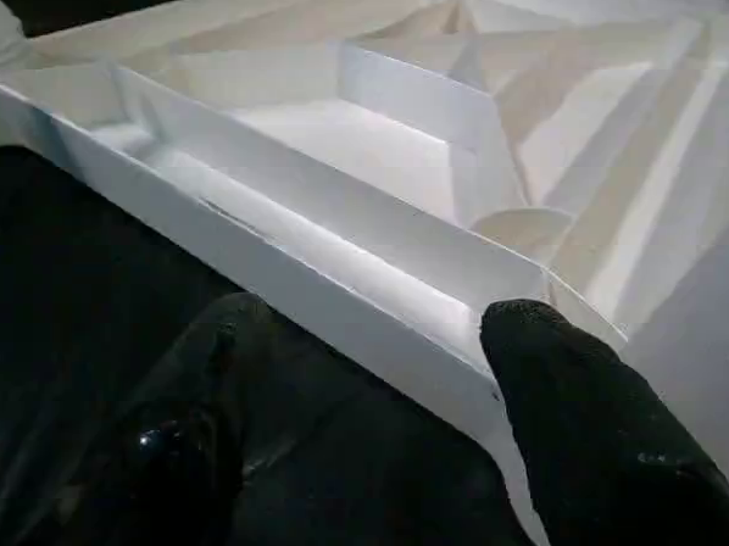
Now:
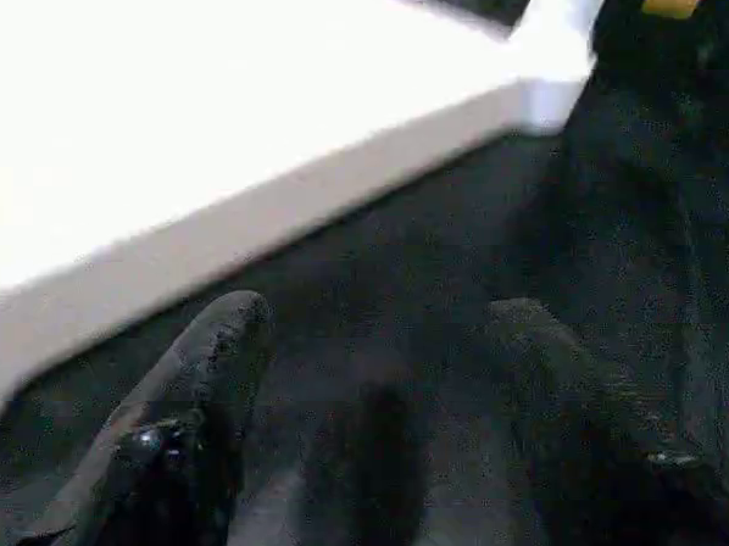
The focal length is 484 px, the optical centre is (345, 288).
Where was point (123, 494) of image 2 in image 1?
on the gripper
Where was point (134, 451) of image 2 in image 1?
on the gripper
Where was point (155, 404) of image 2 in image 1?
on the gripper
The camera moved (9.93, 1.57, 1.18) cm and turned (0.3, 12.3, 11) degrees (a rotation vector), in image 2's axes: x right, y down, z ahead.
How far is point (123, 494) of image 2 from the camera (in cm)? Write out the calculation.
Same point in image 1: it moves with the camera, so can't triangulate
Estimated depth ≈ 5.7 cm
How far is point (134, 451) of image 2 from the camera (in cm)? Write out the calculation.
Same point in image 1: it moves with the camera, so can't triangulate
Estimated depth ≈ 6.0 cm
